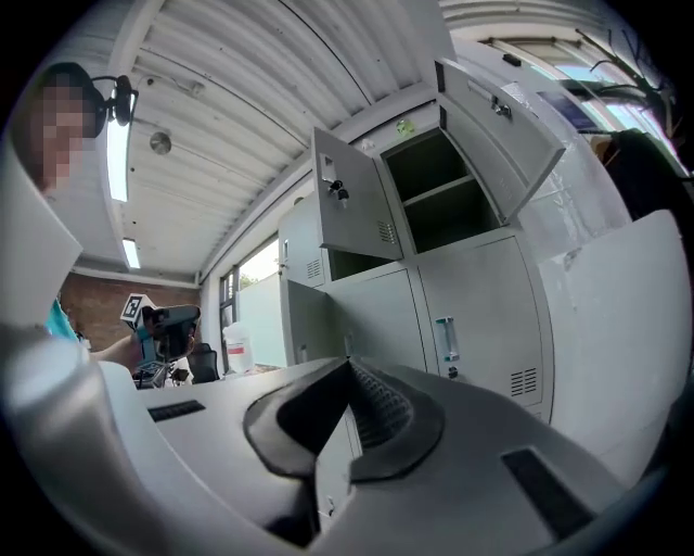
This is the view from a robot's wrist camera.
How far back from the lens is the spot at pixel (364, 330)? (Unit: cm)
47.4
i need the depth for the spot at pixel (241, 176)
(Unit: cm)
148.5
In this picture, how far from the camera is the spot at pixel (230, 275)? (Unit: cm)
312.4
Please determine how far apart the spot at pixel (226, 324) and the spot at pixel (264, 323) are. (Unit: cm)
178.1
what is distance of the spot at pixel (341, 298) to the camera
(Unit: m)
0.539
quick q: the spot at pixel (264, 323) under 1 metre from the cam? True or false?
False.
